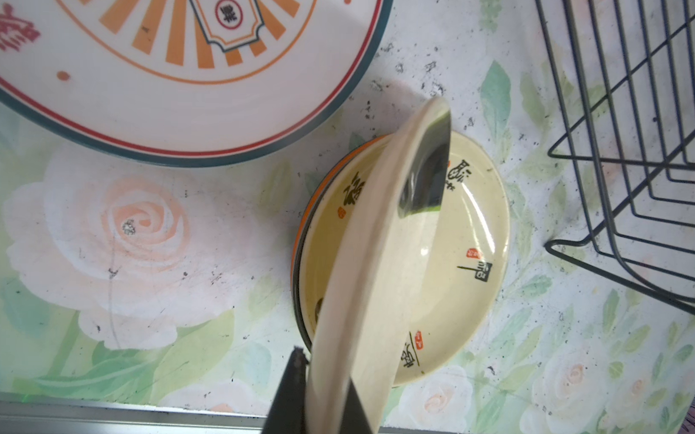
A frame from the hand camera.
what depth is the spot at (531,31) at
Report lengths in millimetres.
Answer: 227 millimetres
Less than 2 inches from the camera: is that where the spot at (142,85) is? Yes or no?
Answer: No
